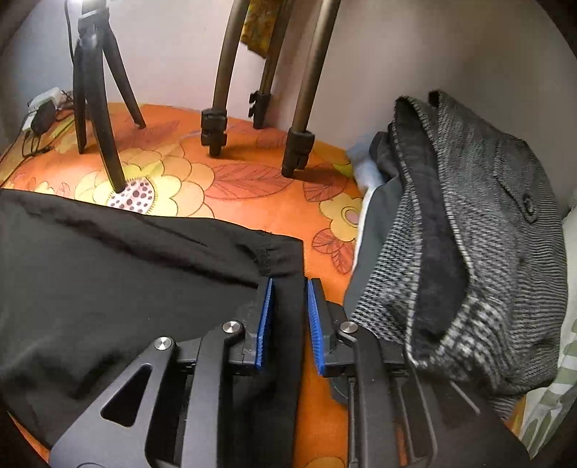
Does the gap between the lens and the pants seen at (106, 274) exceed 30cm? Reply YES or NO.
NO
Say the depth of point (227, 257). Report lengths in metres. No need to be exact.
roughly 0.15m
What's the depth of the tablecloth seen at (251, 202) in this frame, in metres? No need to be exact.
roughly 0.19m
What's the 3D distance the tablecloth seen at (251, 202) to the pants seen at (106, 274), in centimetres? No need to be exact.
roughly 13cm
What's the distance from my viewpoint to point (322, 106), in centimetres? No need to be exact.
roughly 24cm
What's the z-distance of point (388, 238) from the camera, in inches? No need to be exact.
roughly 5in
